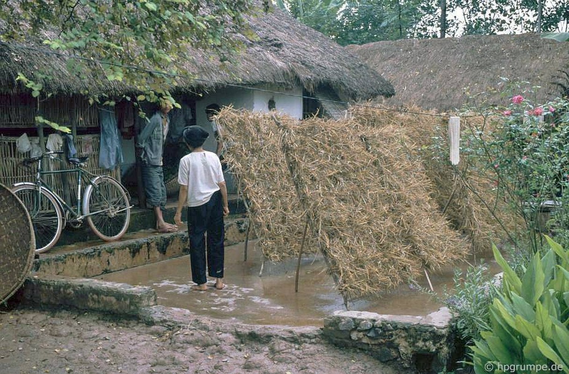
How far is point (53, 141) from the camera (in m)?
7.742
